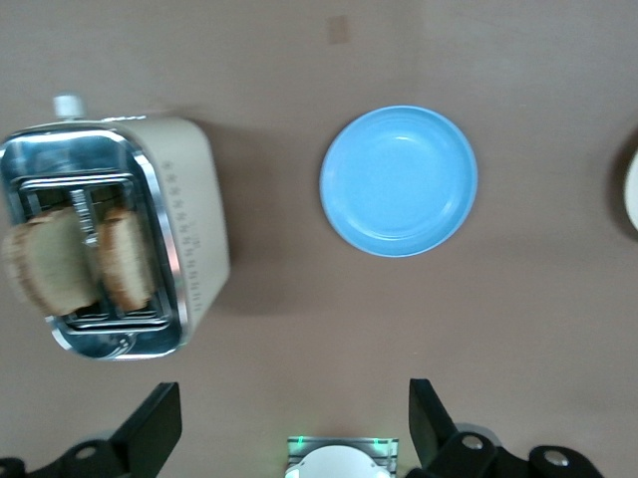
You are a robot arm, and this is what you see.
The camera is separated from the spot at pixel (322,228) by 55 cm.
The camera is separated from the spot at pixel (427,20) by 45 cm.
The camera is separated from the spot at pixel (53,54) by 48 cm.
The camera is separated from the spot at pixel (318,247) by 56 cm.
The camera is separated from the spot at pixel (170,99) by 49 cm.
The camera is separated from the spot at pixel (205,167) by 47 cm.
